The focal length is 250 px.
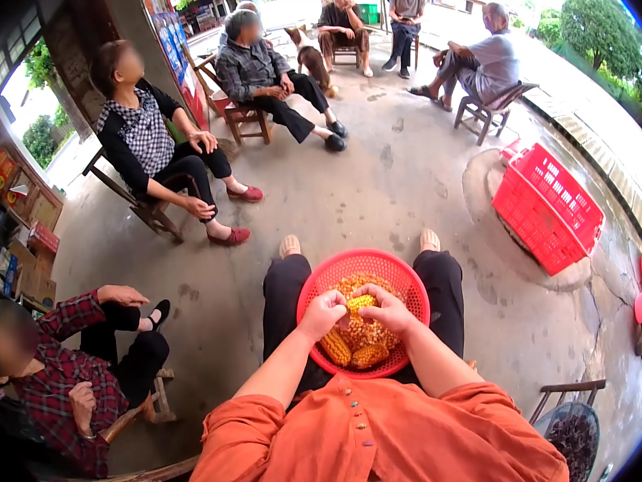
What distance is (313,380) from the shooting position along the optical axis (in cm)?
45.9

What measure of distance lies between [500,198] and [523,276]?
43.3 centimetres

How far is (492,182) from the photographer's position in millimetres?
1227

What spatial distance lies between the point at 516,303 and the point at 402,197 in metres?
0.83

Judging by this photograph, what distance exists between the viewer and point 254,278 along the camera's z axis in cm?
109.4

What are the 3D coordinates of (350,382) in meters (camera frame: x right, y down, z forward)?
(0.054, 0.266, 0.408)

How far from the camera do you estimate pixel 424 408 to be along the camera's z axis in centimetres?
27.4

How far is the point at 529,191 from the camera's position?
0.82m

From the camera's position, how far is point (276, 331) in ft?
1.71

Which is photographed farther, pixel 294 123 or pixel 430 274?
pixel 294 123

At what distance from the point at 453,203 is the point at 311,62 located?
167.0 cm

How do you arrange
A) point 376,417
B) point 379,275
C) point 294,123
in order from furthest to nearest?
point 294,123, point 379,275, point 376,417

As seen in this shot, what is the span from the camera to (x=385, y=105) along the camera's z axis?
1804 millimetres

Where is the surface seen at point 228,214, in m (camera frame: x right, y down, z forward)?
(-0.517, -0.143, 1.305)

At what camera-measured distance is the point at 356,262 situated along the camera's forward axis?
64.7cm

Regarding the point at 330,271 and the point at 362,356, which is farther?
the point at 330,271

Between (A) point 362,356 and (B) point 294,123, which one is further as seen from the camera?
(B) point 294,123

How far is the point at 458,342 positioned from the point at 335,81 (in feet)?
7.98

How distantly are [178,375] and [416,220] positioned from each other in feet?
4.54

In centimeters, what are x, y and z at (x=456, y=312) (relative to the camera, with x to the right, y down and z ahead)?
(31.3, 16.9, 49.7)

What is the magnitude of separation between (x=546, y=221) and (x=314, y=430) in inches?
49.80

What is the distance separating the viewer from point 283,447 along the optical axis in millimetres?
228

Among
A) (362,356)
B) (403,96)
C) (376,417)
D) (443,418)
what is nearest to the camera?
(443,418)
